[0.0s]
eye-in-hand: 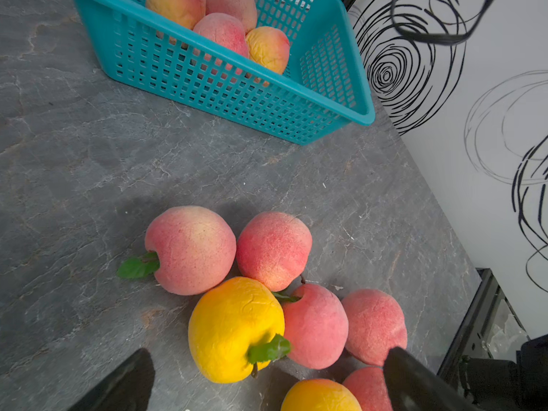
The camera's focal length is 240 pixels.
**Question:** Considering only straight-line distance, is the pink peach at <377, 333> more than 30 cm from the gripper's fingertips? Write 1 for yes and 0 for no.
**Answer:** 0

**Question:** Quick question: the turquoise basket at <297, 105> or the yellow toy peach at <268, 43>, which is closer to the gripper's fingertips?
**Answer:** The turquoise basket.

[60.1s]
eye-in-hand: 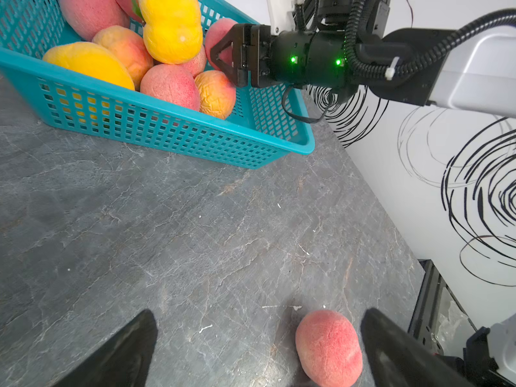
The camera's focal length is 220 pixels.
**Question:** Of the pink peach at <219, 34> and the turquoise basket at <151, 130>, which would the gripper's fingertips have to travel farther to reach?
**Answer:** The pink peach.

